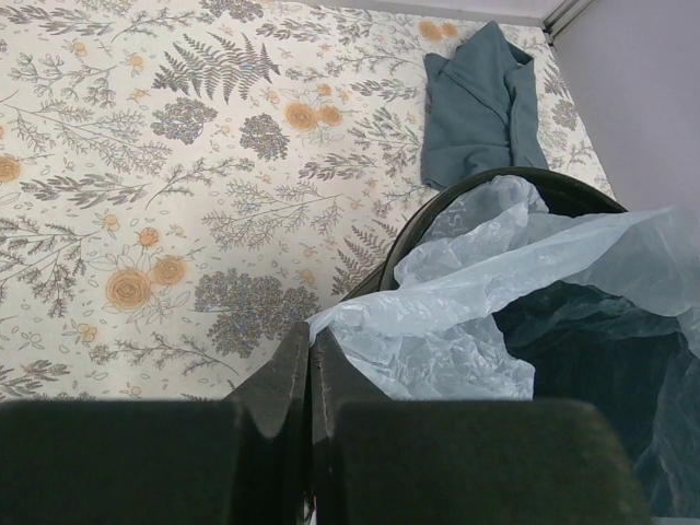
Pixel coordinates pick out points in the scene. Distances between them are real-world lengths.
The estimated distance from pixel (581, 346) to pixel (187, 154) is 406mm.
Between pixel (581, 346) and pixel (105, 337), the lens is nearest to pixel (581, 346).
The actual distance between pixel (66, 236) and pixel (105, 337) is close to 101mm.
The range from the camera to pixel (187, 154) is 492mm.
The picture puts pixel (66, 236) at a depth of 415mm.
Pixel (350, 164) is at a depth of 575mm.
